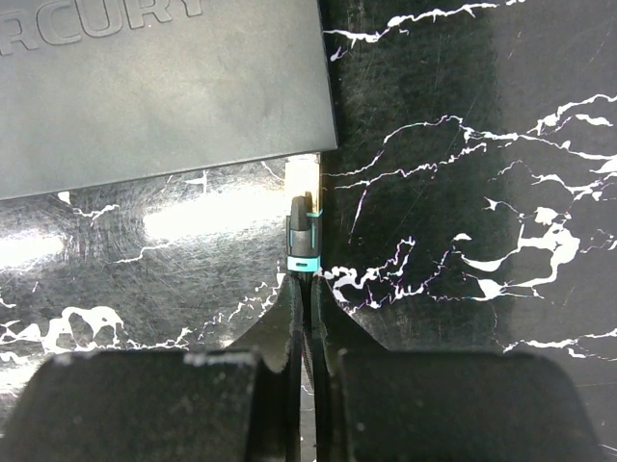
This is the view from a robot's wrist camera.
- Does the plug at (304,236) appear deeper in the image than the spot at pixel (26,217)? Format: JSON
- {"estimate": false}
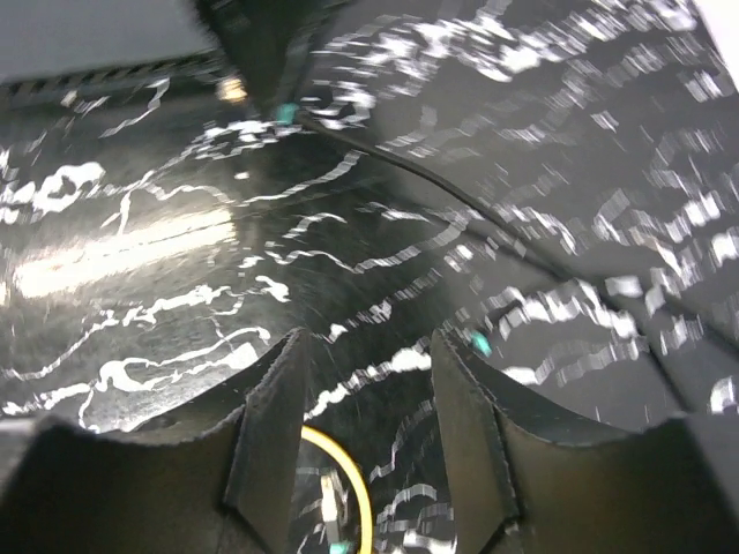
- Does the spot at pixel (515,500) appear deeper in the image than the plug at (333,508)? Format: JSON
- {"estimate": false}
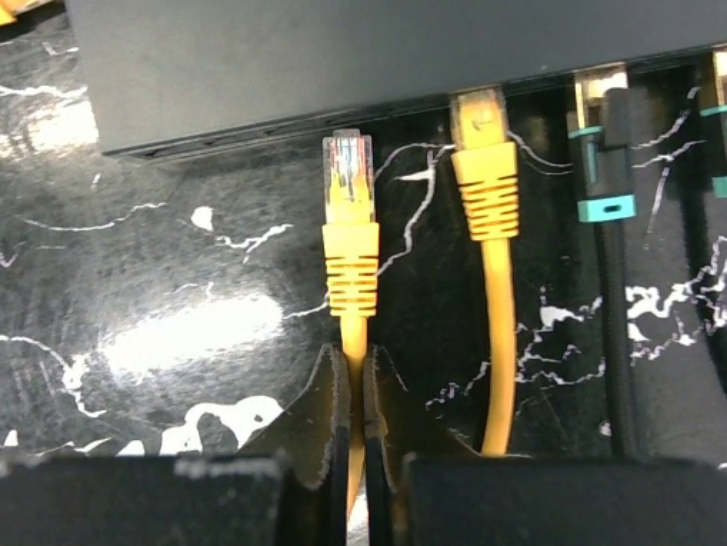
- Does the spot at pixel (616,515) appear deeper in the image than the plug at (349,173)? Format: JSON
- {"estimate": false}
